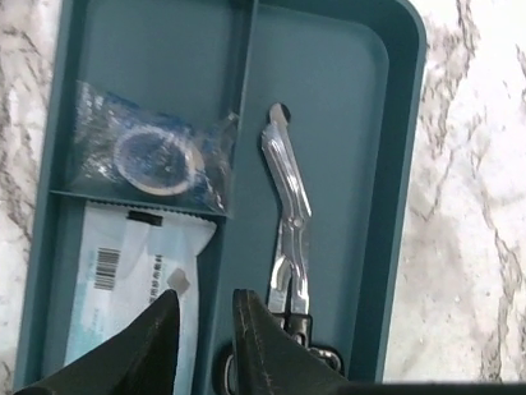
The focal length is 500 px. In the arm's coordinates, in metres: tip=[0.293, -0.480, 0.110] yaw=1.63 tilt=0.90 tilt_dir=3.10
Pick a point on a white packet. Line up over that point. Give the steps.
White packet: pixel (137, 258)
Where the gripper would land: (191, 283)
Error right in the picture: about -0.024 m
Error up in the picture: about 0.011 m
Picture right, in the arm's axes = (cos(yaw), sin(yaw)) = (cos(1.63), sin(1.63)) = (-0.059, 0.998)
Picture up, in the arm's axes = (-sin(yaw), cos(yaw)) = (-0.998, -0.059)
Move = error right * picture right + error up * picture up = -0.024 * (-0.059, 0.998) + 0.011 * (-0.998, -0.059) = (-0.010, -0.025) m
New position = tip + move = (0.293, -0.480) + (-0.010, -0.025) = (0.283, -0.505) m
Distance to move = sqrt((-0.010)^2 + (-0.025)^2) = 0.027 m
Lined up before moving (within 0.02 m)? 0.027 >= 0.02, so no
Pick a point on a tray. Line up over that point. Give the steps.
Tray: pixel (198, 35)
Where the gripper would land: (191, 283)
Error right in the picture: about 0.004 m
Error up in the picture: about 0.116 m
Picture right, in the arm's axes = (cos(yaw), sin(yaw)) = (cos(1.63), sin(1.63)) = (-0.059, 0.998)
Picture up, in the arm's axes = (-sin(yaw), cos(yaw)) = (-0.998, -0.059)
Move = error right * picture right + error up * picture up = 0.004 * (-0.059, 0.998) + 0.116 * (-0.998, -0.059) = (-0.116, -0.003) m
New position = tip + move = (0.293, -0.480) + (-0.116, -0.003) = (0.177, -0.483) m
Distance to move = sqrt((-0.116)^2 + (-0.003)^2) = 0.116 m
Lined up before moving (within 0.02 m)? 0.116 >= 0.02, so no
